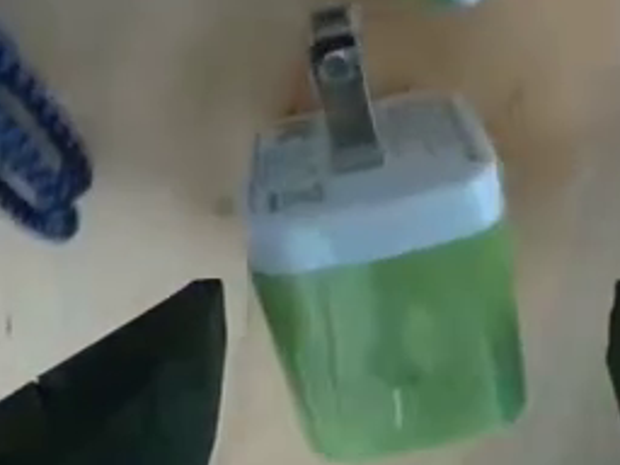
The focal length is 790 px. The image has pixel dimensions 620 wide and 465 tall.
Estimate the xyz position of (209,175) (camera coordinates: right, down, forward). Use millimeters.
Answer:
(-15, -9, 121)

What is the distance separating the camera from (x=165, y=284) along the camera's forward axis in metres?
0.129

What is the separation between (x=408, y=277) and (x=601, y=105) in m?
0.048

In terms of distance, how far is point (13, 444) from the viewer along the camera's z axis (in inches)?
2.52

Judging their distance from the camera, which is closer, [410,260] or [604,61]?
[410,260]

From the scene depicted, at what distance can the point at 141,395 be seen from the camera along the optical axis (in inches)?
2.92

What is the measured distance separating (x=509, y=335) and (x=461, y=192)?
2.3 cm

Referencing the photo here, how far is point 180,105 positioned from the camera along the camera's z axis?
0.115 meters

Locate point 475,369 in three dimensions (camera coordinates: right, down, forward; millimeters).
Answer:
(22, 18, 102)

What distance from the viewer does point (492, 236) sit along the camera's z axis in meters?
0.094

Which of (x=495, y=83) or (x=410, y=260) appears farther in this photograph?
(x=495, y=83)

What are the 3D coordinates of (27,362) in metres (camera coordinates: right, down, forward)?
(-0.047, 0.021, 0.135)

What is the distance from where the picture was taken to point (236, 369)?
138 millimetres

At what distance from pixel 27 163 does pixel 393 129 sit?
4.9 cm

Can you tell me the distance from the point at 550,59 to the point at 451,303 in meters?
0.043

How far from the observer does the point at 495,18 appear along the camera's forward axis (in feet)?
0.367

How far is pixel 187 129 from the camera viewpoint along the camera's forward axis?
11.7 cm

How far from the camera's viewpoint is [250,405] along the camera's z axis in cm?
14.2

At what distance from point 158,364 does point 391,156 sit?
3.9 cm

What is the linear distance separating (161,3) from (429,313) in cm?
5.5

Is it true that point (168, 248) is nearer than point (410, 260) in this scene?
No
